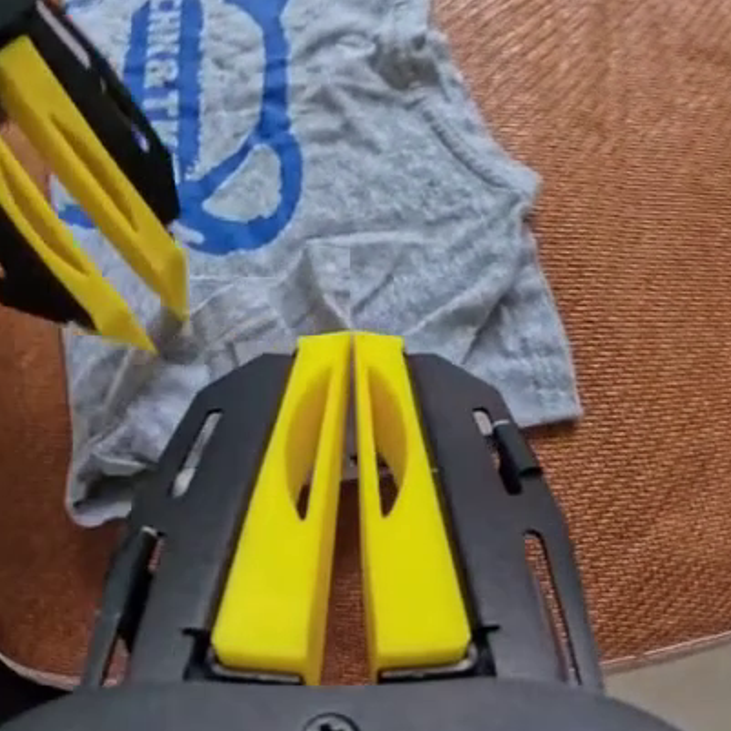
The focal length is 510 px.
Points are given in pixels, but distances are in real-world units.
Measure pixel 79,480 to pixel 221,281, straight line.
14.8 centimeters
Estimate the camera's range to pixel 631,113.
31.0 centimeters
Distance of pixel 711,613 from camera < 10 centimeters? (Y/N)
N
